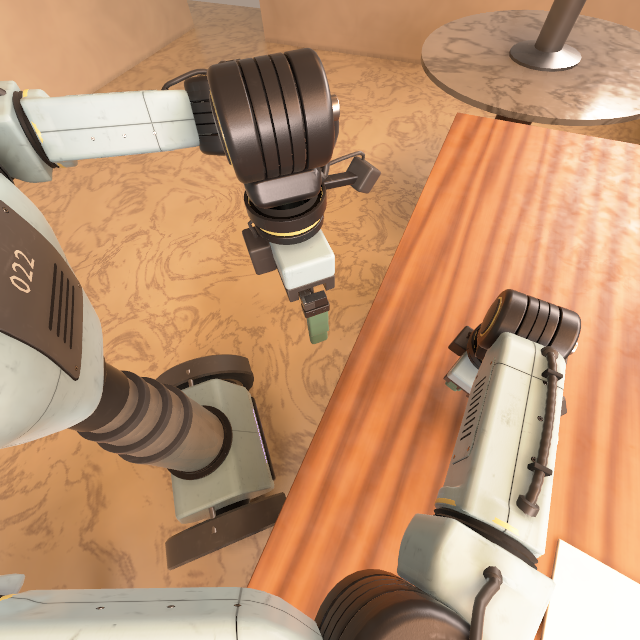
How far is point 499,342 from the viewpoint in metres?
0.291

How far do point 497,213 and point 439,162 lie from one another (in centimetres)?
23.2

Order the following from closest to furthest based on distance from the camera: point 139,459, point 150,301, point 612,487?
1. point 612,487
2. point 139,459
3. point 150,301

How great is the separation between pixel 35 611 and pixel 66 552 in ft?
4.360

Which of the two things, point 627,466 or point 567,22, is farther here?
point 567,22

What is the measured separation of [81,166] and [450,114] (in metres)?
2.700

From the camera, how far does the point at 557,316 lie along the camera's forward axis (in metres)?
0.291

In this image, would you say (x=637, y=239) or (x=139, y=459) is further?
(x=637, y=239)

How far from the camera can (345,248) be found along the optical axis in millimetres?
1703

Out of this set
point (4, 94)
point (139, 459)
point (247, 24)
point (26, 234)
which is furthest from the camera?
point (247, 24)

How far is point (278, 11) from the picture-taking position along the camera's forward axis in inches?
112.97

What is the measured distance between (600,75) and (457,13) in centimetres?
192.0

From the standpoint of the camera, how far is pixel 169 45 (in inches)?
125.16

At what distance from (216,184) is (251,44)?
7.084 feet

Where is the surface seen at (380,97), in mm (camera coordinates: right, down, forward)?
(485, -1782, 2487)

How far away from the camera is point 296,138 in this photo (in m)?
0.192

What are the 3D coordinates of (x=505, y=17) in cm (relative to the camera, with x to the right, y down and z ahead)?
(86.2, -140.6, 144.3)

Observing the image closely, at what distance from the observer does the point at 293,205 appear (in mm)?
296

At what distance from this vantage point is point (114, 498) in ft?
3.749

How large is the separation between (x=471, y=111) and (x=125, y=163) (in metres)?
2.552

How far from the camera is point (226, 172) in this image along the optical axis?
2.086 m

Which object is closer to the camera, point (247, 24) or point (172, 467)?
point (172, 467)

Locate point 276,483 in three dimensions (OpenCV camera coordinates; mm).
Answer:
(-160, 603, 1145)
